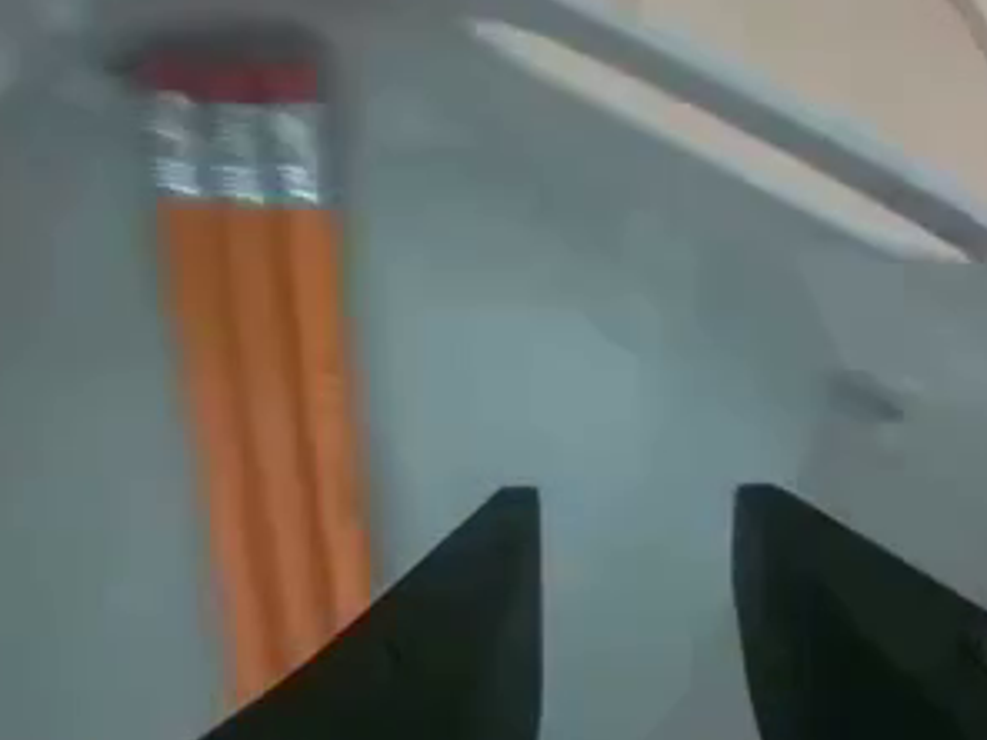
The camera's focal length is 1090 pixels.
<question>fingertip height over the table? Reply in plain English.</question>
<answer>The drop is 6.5 cm.</answer>
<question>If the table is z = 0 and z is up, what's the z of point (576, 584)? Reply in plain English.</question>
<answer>It's 0.0 cm up.</answer>
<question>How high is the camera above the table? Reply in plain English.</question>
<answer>The camera is at 16.1 cm.</answer>
